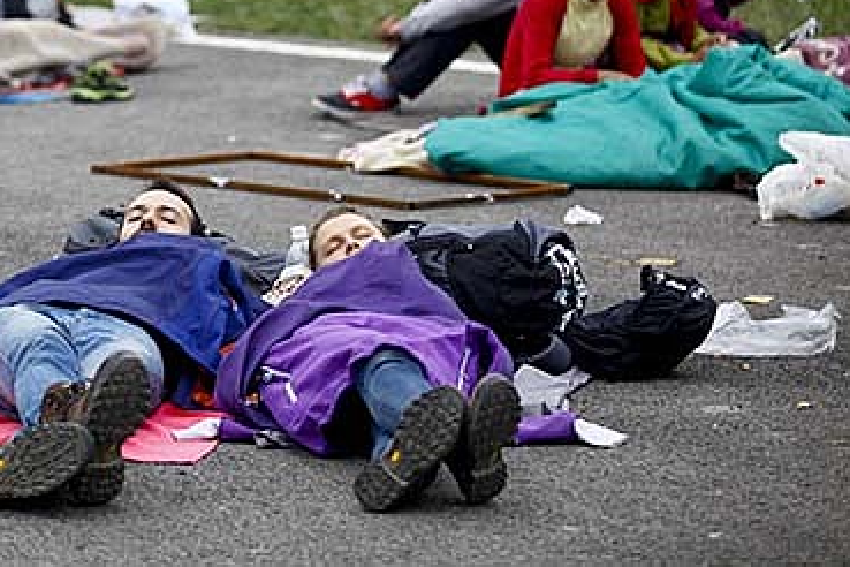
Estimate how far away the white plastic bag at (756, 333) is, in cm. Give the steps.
Opposite edges: (709, 330), (838, 334)
True size ≈ 33.6 cm
Size in pixels = √((838 − 709)² + (334 − 330)²) = 129 px
Focal length ≈ 2540 px
Distance from the camera = focal length × true size / size in pixels = 2540 × 33.6 / 129 = 661.6 cm
